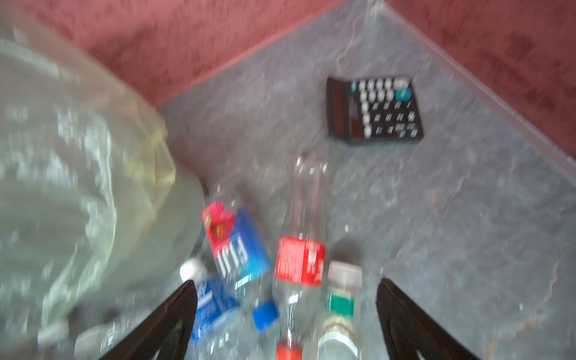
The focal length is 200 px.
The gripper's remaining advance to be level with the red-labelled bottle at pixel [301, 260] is 0.11 m.
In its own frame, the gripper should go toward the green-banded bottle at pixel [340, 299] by 0.06 m right and 0.13 m down.
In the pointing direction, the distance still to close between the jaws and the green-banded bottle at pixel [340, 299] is 0.09 m.
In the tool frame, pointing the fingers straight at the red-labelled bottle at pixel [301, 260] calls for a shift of 0.02 m right and 0.10 m down.
